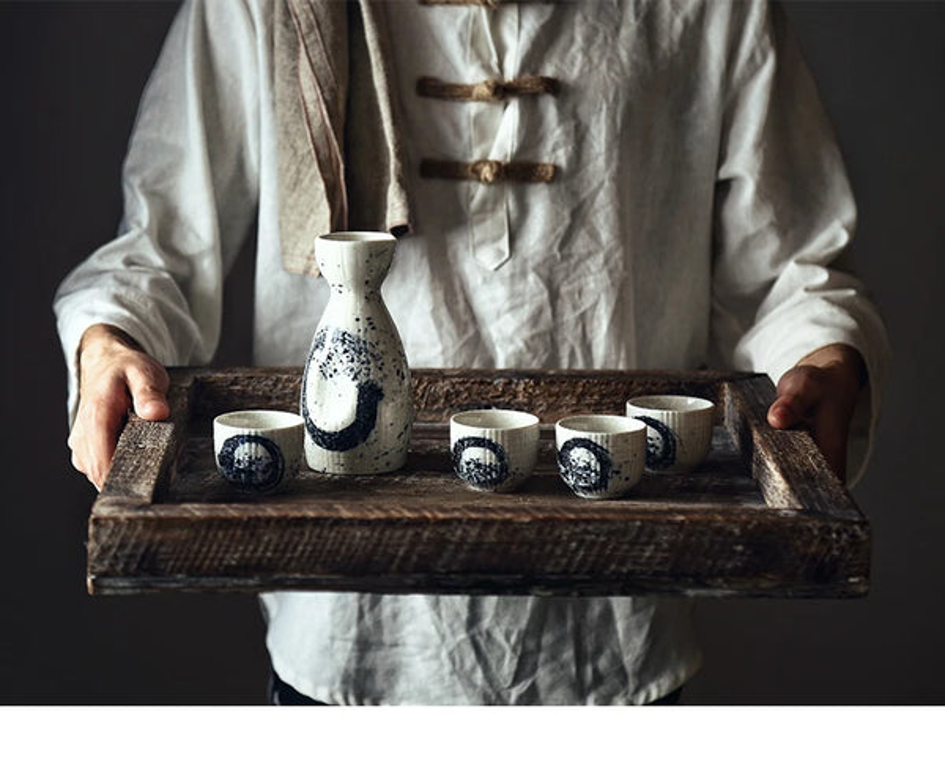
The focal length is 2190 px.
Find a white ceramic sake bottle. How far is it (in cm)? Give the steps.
Location: (358, 364)
Endpoints: (355, 232), (358, 471)
Size in the image = √((358 − 355)² + (471 − 232)²) = 239 px
Physical size ≈ 15.4 cm
Distance = focal length × physical size ÷ size in the image = 2190 × 15.4 ÷ 239 = 141.1 cm
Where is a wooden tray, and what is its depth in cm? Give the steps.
Location: (460, 526)
Endpoints: (95, 508), (863, 520)
Size in the image = √((863 − 95)² + (520 − 508)²) = 768 px
Physical size ≈ 44.5 cm
Distance = focal length × physical size ÷ size in the image = 2190 × 44.5 ÷ 768 = 126.9 cm
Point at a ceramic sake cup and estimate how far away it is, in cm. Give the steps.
Location: (259, 449)
Endpoints: (214, 448), (301, 449)
Size in the image = √((301 − 214)² + (449 − 448)²) = 87 px
Physical size ≈ 5.4 cm
Distance = focal length × physical size ÷ size in the image = 2190 × 5.4 ÷ 87 = 135.9 cm
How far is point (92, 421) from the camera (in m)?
1.467
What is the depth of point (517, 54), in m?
1.686
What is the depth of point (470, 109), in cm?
169.1
